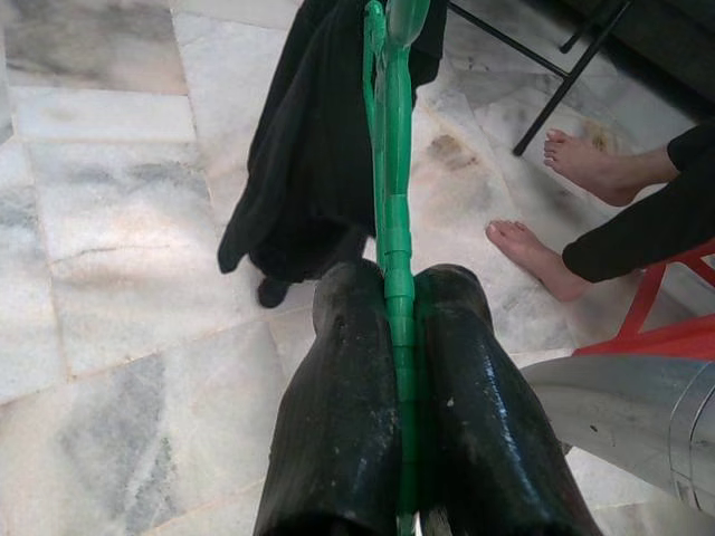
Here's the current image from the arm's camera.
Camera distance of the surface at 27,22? about 84.9cm
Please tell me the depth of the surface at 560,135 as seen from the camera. about 93.0cm
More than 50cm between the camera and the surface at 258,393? yes
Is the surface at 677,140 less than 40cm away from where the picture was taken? no
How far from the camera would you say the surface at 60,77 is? about 82.2cm
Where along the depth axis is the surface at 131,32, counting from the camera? about 89.0cm
